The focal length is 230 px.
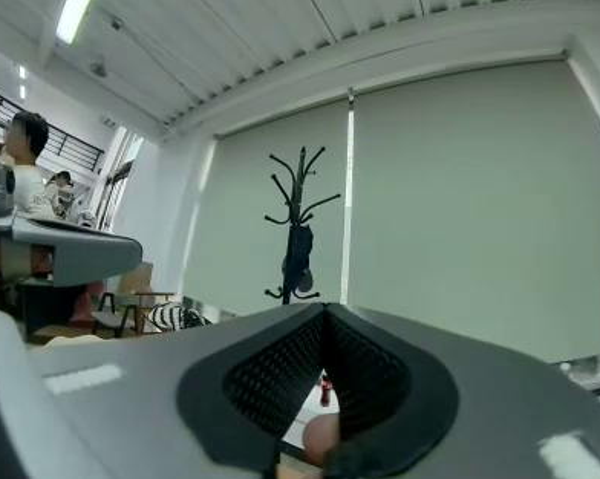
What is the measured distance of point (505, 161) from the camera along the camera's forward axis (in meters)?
0.91

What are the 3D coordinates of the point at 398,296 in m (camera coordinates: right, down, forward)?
(0.517, 0.318, 1.180)

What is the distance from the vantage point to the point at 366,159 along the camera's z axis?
4.586 feet

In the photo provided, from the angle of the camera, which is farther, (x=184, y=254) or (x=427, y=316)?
(x=184, y=254)

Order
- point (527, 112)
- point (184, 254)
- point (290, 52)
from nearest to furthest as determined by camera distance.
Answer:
point (527, 112)
point (290, 52)
point (184, 254)

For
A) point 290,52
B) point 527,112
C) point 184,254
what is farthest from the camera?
point 184,254

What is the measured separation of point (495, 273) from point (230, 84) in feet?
8.81

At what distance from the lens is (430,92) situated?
118.5cm

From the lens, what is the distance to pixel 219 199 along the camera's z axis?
219.0 cm

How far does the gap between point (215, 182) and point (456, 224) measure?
218.4 cm

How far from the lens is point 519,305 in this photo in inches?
32.73

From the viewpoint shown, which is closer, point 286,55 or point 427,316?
point 427,316

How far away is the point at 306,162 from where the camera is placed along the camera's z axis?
5.469 feet

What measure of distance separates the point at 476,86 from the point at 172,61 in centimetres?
266.0

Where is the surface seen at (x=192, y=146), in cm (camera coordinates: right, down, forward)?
(-127.7, -102.8, 240.9)

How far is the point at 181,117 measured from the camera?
2617 mm

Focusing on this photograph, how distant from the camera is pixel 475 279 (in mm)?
970

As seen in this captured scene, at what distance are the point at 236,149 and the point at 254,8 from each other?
1.33 metres

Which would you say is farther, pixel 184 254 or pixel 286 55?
pixel 184 254

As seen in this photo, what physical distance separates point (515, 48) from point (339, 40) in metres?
1.31

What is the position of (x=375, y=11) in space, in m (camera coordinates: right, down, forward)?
(0.499, -1.542, 1.033)

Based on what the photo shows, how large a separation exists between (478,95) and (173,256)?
9.522 feet

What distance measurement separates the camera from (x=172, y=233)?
88.15 inches
